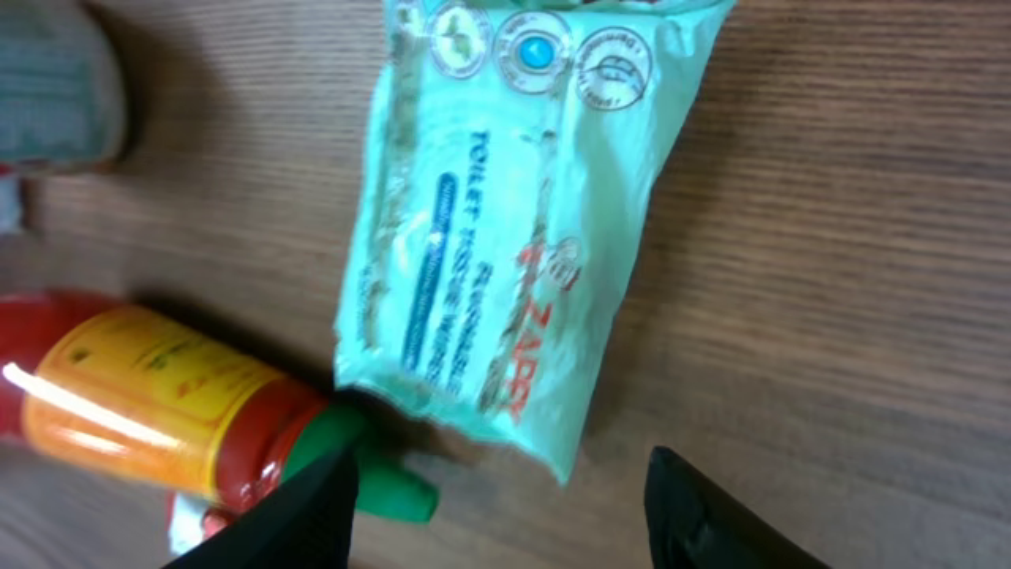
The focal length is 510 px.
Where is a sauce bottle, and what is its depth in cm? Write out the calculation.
Location: (135, 400)
Edge pixels: (190, 491), (233, 351)
Size in the image = sqrt((233 - 190)**2 + (491 - 351)**2) = 146 px
Real size ~ 4.6 cm
Distance = focal length * real size / size in the image = 510 * 4.6 / 146 = 16.1 cm
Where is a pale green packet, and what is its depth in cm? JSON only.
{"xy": [534, 97], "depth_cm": 9.9}
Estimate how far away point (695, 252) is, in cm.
12.4
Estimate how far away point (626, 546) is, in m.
0.153
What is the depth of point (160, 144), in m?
0.194
